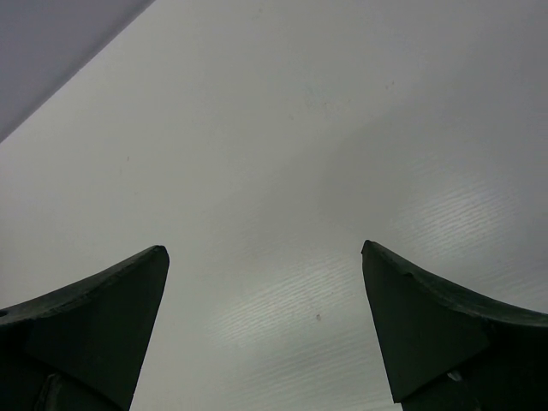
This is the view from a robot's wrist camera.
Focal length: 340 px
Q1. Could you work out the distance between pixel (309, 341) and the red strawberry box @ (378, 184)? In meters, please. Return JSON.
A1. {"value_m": null}

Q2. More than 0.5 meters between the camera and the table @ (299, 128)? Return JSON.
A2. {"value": false}

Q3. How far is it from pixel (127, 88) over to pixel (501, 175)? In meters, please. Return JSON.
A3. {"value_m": 0.448}

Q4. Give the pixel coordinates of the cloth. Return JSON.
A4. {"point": null}

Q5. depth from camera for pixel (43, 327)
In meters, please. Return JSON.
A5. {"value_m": 0.070}

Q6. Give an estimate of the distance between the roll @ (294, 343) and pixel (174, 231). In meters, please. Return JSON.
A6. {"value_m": null}

